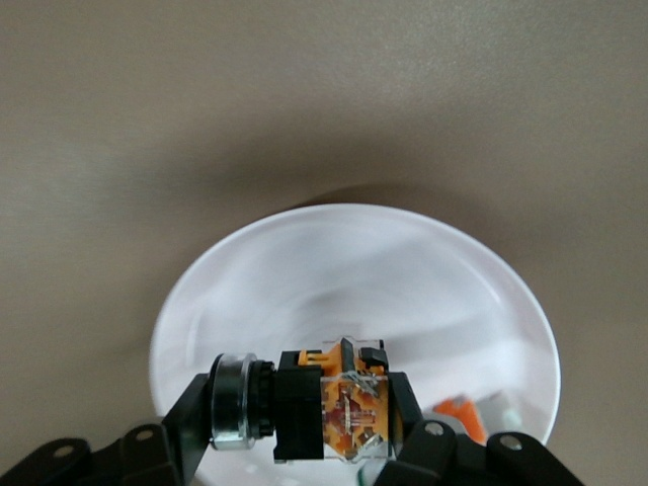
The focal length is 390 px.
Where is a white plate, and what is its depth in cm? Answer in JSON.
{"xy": [311, 275], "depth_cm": 17.9}
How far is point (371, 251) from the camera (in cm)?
17.1
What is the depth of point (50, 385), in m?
0.217
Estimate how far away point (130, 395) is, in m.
0.216
